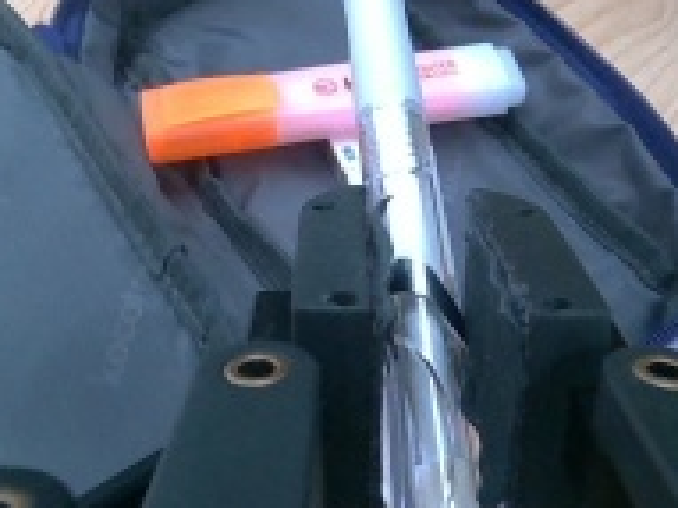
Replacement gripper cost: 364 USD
- Along the viewing direction, how far away is pixel (x=55, y=442)? Answer in a sentence.
- Relative to the camera, pixel (x=55, y=442) sits at a depth of 18.3 cm.
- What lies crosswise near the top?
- A highlighter
- What distance separates the orange cap @ (x=214, y=119) from pixel (x=55, y=442)? Answer in a sentence.
- The segment joining the orange cap @ (x=214, y=119) and pixel (x=55, y=442) has a length of 10.3 cm.
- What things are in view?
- A highlighter, a clear pen, an open grey fabric case, black gripper fingers and a wooden surface are in view.
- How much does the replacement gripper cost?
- The replacement gripper costs 364 USD.
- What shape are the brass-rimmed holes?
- Round
